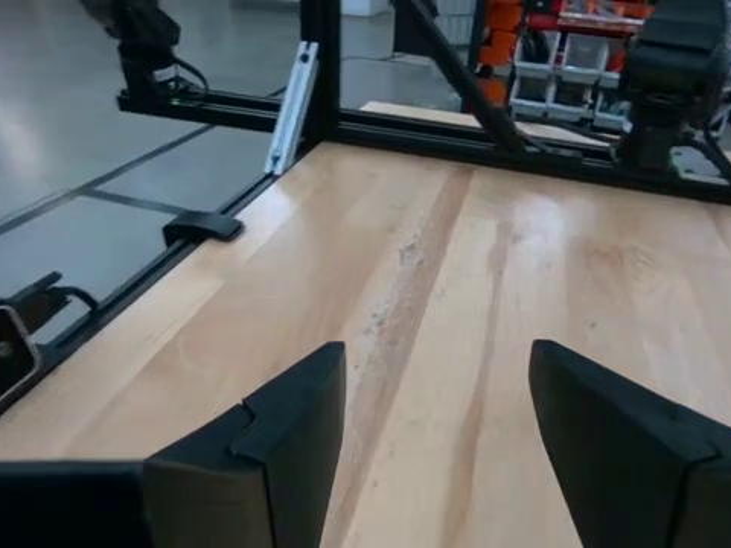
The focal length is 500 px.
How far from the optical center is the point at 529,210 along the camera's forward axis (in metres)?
0.465

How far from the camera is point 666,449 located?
0.060m

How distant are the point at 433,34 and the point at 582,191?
0.728 feet

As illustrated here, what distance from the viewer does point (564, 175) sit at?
52.9 cm

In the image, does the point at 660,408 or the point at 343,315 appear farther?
the point at 343,315

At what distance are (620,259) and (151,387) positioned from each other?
0.354 meters

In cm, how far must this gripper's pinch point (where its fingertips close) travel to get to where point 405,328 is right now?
21.2

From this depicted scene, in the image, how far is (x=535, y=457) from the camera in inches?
9.45

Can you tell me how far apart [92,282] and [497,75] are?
103.90 inches

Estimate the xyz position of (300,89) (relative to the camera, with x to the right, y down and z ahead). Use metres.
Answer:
(-0.067, -0.195, 0.531)

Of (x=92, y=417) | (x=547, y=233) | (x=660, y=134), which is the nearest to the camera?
(x=92, y=417)

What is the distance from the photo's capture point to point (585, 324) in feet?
1.068

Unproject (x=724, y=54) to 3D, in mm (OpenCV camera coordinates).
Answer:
(326, -201, 436)

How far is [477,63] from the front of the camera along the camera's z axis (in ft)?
8.540

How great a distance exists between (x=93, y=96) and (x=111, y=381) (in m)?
3.632

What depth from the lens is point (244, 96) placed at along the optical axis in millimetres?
653

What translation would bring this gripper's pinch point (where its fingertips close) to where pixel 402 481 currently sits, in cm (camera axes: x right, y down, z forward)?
(0.1, 7.6, 12.0)

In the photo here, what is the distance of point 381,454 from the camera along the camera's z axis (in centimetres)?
23.9

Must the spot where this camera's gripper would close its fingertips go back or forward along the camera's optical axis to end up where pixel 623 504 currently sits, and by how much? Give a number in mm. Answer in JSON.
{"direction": "back", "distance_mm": 38}

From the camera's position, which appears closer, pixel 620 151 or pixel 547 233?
pixel 547 233

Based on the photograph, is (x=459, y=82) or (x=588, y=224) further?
(x=459, y=82)

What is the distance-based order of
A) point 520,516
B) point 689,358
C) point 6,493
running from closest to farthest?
point 6,493 → point 520,516 → point 689,358

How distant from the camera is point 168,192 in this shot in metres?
2.230

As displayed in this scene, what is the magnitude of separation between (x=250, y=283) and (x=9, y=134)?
3.075 m

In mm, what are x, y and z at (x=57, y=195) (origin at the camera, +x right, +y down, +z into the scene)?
(-1306, -333, 2178)

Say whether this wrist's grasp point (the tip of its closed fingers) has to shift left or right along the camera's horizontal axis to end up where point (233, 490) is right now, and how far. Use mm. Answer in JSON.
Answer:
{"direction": "left", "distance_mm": 30}

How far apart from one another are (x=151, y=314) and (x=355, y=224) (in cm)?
18.0
